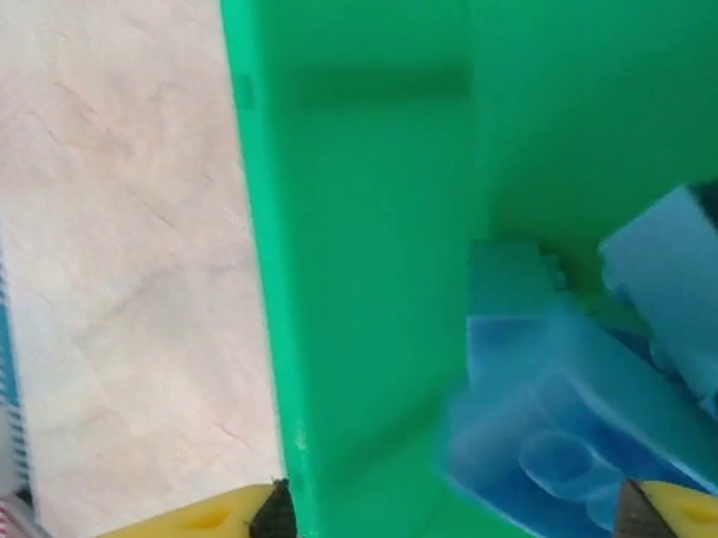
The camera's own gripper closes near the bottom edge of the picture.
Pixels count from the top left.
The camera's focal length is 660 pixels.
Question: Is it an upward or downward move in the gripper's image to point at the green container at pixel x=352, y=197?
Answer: up

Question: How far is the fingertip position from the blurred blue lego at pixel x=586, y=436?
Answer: 1.2 inches

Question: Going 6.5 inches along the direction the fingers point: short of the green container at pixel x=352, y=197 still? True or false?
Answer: false

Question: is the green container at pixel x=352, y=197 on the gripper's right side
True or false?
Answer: false

